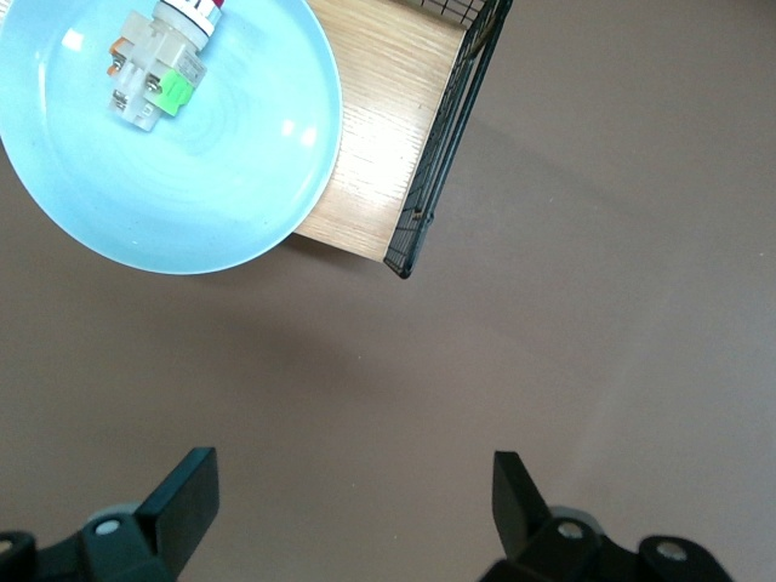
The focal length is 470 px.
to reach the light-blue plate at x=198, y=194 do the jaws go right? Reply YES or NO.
NO
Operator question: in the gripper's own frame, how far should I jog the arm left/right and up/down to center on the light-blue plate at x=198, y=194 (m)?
left 0.10 m; up 0.10 m
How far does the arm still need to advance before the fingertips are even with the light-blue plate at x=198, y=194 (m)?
0.13 m
